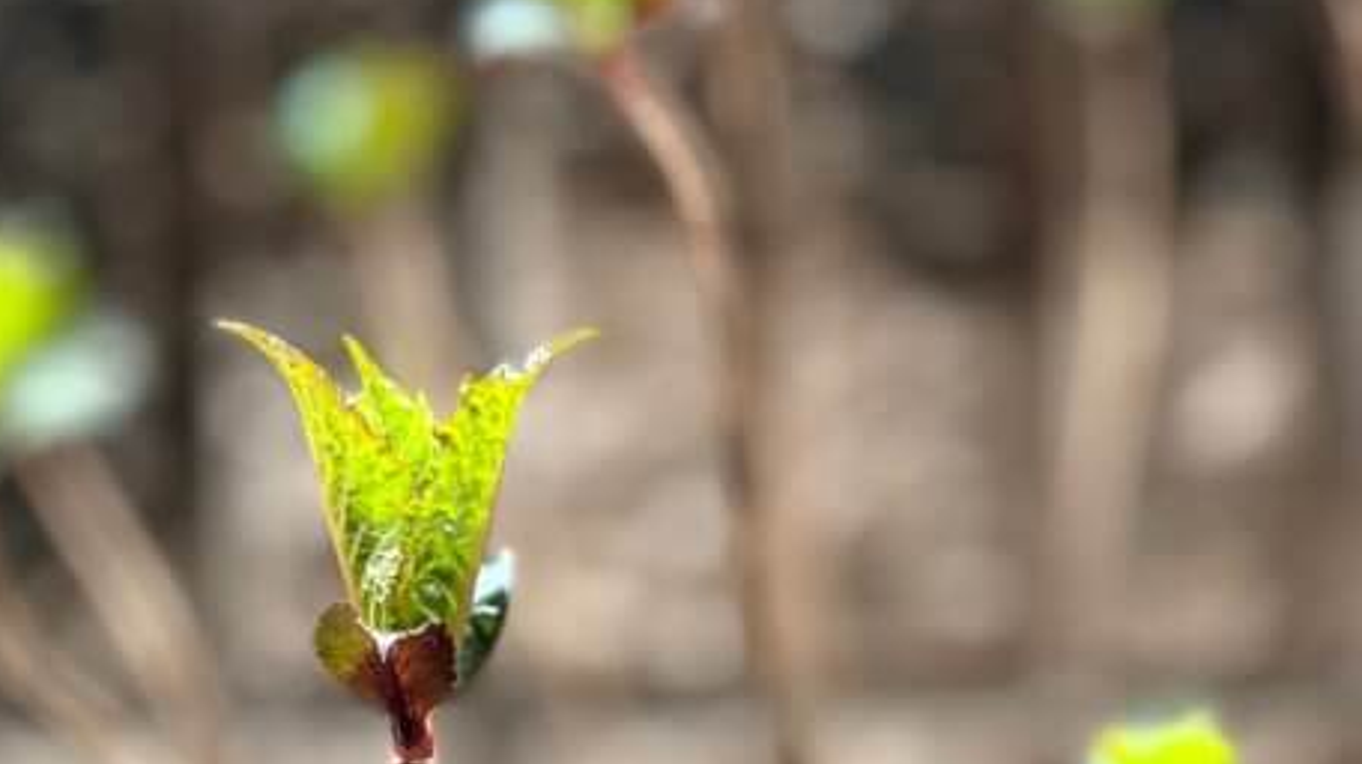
The depth at the green sprout at (407, 523) is 34.4 centimeters.
distance from the out-of-focus branch at (748, 490) to the green sprout at (407, 523) is roughly 17.0 centimeters
From the viewpoint of this photo, the point at (882, 649) is 67.5 centimeters away.
The segment joining the point at (97, 141) and the point at (1055, 308) has a length of 17.4 centimeters.
